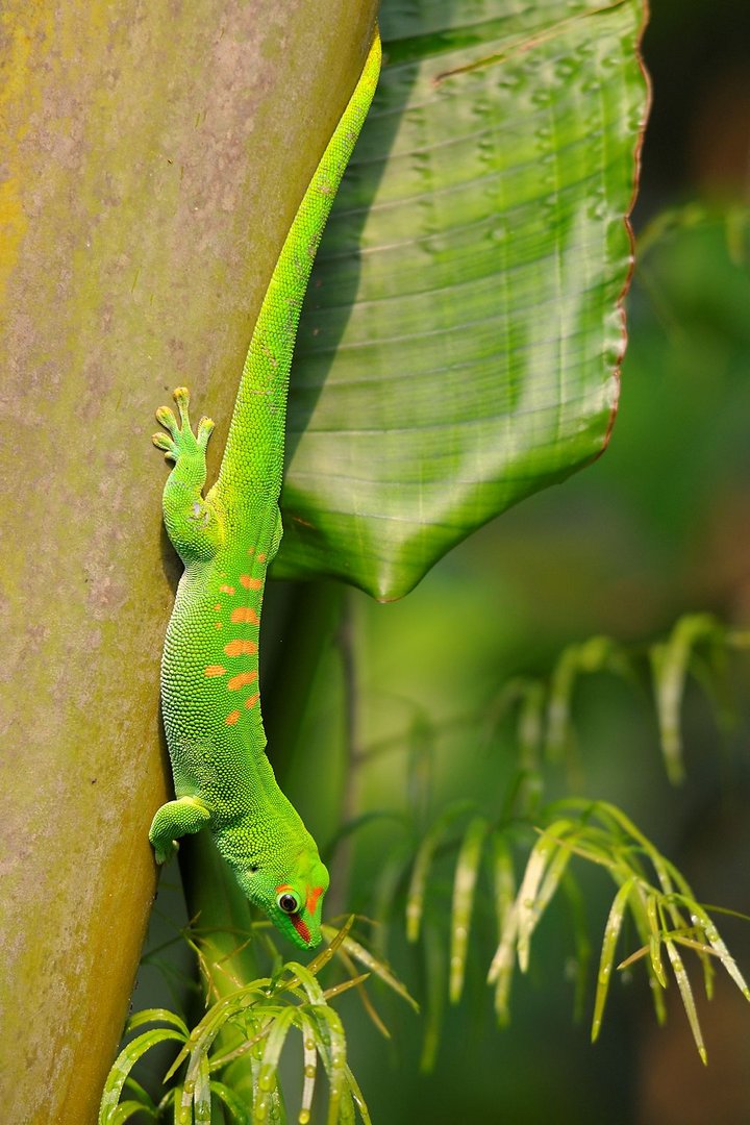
### how far is it the spot at (444, 52) to the thin grass-like leaf at (465, 902)
Answer in millimetres.
243

### What's the distance between the green gecko at (236, 590) and the spot at (370, 507) in millimetres?
50

### Determine whether the thin grass-like leaf at (465, 902) is located at a distance greater than 330 millimetres from the camera. Yes or no?
yes

### Along the viewing direction, how far away is the green gecko at (236, 590) in millimetres?
411

### Which one is less deep in the scene, the spot at (256, 73) or the spot at (444, 52)?
spot at (256, 73)

### Give the depth of the spot at (261, 535) relative to the camera. Answer in millimetres.
421

